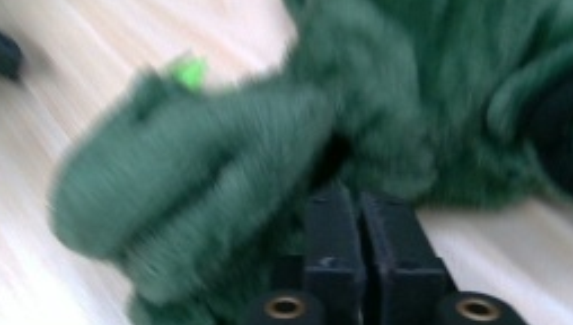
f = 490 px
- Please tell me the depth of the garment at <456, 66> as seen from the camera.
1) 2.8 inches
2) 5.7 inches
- 2
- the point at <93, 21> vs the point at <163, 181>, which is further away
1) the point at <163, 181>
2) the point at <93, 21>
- 2
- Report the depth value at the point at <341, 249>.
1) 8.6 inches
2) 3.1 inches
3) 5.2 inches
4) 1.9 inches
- 2
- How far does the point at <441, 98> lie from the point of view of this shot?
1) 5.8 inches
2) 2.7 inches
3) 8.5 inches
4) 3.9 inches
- 1
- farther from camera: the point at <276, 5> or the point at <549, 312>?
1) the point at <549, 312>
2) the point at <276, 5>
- 2
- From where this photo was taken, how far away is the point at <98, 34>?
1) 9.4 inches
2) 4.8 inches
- 1
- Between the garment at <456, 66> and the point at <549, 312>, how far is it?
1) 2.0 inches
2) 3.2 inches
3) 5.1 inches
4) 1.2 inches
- 2
